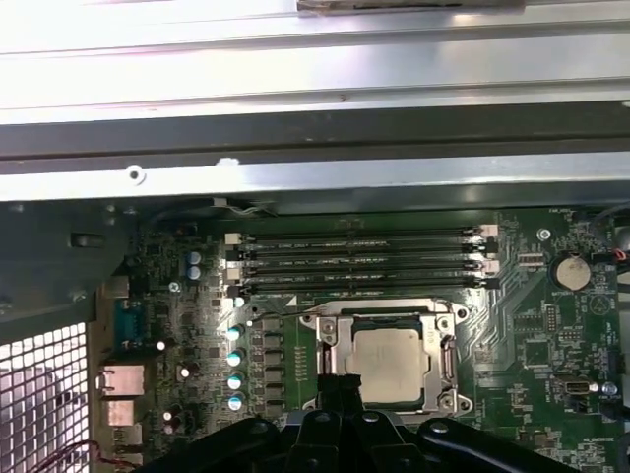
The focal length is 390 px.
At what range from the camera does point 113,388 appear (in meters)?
0.21

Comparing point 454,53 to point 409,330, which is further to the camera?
point 454,53

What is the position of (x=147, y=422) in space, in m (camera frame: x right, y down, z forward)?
(-0.100, 0.109, 0.233)

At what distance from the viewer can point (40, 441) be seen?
171 millimetres

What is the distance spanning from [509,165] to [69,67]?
30.3cm

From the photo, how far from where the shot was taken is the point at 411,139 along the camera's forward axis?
91 mm

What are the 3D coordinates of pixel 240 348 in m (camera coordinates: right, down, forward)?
(-0.044, 0.066, 0.240)

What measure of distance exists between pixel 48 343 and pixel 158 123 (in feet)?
0.47

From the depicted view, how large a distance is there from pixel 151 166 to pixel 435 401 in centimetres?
20.9

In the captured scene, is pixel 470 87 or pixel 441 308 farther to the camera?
pixel 470 87

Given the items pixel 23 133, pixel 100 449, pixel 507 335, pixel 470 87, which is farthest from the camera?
pixel 470 87

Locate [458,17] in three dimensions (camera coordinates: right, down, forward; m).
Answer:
(0.101, -0.155, 0.268)

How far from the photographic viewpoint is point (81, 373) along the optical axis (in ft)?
0.66

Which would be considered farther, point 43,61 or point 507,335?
point 43,61

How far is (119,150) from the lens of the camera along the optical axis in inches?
3.67

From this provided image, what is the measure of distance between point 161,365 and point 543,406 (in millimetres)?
235

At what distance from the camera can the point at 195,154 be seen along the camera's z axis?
93 mm

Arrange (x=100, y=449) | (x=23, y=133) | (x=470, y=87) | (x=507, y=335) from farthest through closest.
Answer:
1. (x=470, y=87)
2. (x=507, y=335)
3. (x=100, y=449)
4. (x=23, y=133)

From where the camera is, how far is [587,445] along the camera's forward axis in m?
0.23

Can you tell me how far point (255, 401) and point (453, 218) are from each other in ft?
0.54

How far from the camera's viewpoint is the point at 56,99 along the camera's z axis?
273mm

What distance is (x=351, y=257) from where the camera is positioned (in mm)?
239

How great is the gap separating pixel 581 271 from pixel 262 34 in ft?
0.84
